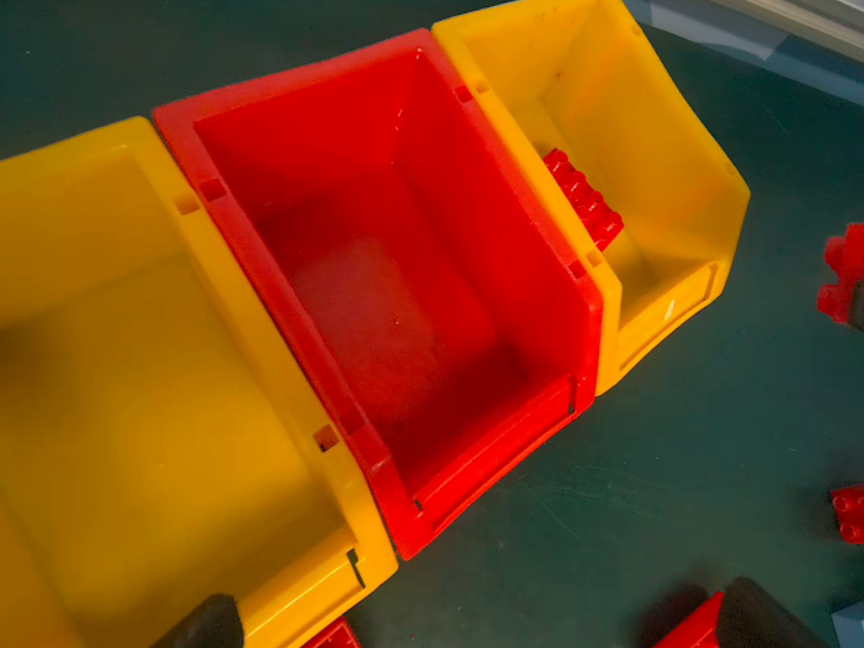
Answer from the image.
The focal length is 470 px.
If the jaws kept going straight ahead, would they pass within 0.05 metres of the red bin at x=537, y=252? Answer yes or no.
yes
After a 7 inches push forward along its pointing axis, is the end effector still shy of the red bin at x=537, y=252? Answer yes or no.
no
